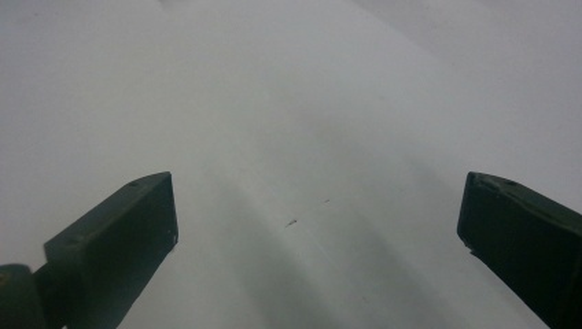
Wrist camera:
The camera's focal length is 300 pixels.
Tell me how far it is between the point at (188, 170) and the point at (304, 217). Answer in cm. I get 6.2 centimeters.
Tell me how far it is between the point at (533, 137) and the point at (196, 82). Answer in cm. I get 17.8 centimeters.
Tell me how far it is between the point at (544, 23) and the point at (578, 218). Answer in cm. I get 17.1 centimeters.
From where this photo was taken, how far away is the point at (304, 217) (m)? It's roughly 0.133 meters from the lens.
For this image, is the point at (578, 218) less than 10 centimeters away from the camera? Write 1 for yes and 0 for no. 1
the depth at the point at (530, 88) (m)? Approximately 0.156 meters.
